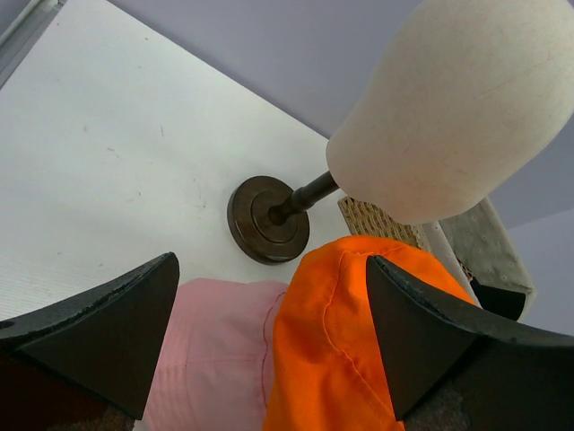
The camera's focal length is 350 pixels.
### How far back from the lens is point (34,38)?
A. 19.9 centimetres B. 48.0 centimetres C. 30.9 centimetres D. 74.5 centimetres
B

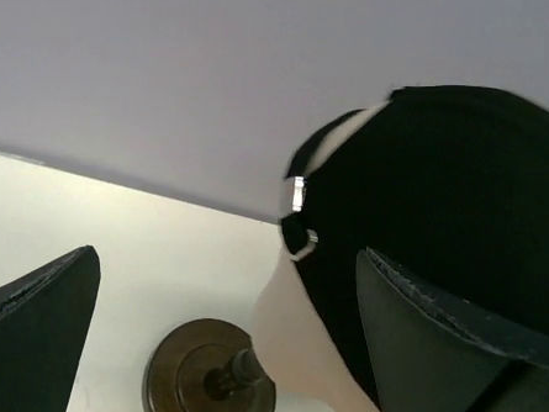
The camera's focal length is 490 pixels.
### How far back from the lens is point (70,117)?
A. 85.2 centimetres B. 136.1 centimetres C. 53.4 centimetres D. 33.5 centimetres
C

